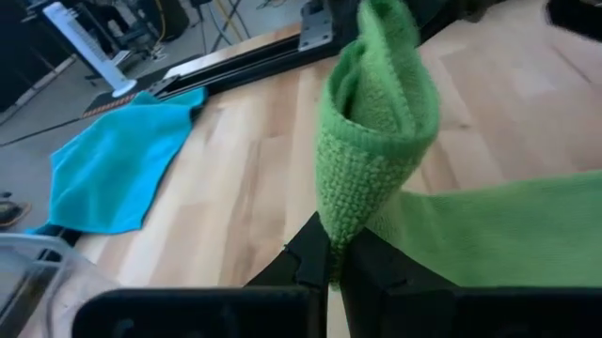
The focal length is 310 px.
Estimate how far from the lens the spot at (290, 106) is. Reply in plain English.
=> Measured from the camera, the spot at (290, 106) is 38.9cm away.
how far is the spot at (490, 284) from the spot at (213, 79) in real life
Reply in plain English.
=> The spot at (213, 79) and the spot at (490, 284) sit about 45.8cm from each other.
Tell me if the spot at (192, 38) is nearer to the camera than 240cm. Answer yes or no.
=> no
